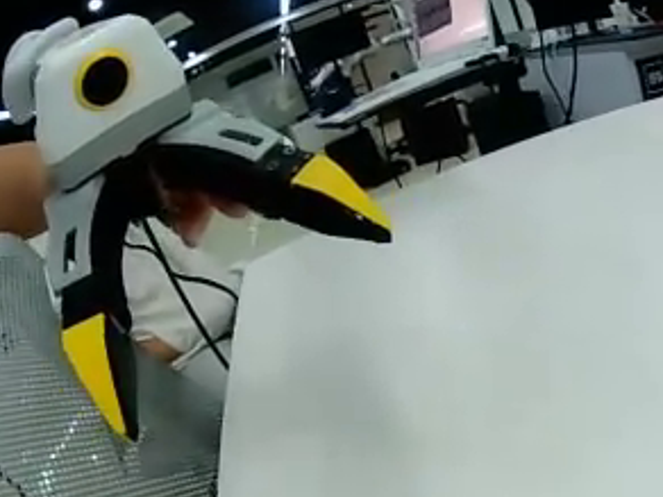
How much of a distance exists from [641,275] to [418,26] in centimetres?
78.2

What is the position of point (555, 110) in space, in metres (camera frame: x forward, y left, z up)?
(2.200, -1.085, 0.745)

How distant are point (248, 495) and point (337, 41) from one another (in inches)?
139.36

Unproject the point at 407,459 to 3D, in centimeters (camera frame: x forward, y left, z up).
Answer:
(18.5, -3.0, -8.7)

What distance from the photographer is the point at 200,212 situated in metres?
0.25

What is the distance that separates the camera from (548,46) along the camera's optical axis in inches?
82.24

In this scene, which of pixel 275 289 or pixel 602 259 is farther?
pixel 275 289

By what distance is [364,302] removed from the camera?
33.7cm

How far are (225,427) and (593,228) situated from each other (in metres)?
0.27

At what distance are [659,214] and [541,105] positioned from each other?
2.26 meters

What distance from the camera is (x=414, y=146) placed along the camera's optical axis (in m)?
3.30

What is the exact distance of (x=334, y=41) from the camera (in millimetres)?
3345

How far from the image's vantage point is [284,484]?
8.07 inches

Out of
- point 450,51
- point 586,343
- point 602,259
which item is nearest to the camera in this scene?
point 586,343

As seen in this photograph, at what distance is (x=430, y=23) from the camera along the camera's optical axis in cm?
80.0

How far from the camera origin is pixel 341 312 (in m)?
0.34

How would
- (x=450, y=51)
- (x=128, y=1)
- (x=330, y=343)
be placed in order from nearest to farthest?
(x=330, y=343) → (x=450, y=51) → (x=128, y=1)

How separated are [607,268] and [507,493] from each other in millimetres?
157

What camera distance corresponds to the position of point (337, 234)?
0.20m

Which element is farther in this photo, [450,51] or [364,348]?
[450,51]

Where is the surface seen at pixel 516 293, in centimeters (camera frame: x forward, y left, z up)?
(26.1, -10.5, -2.5)

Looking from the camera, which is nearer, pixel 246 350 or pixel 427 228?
pixel 246 350

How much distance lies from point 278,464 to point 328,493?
0.138 feet
